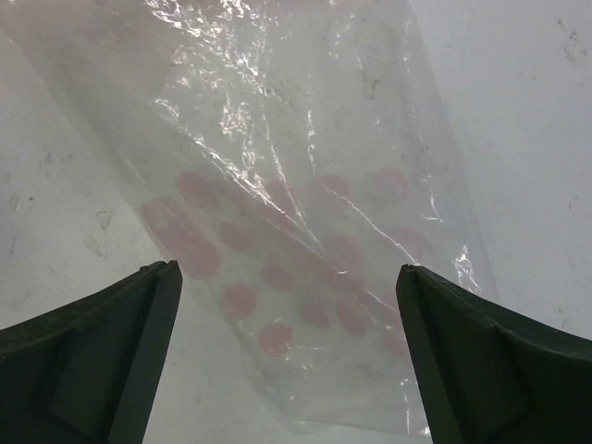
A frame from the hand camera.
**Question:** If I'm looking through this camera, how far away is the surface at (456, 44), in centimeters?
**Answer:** About 29 cm.

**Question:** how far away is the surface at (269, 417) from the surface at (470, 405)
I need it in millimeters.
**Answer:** roughly 252 mm

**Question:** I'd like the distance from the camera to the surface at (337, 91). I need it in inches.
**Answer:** The surface at (337, 91) sits about 11 in away.

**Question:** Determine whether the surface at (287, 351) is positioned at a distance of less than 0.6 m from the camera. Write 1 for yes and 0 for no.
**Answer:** 1

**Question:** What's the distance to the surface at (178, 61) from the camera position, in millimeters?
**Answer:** Close to 268 mm.

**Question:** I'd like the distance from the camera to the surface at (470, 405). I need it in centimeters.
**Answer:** 9 cm or so.

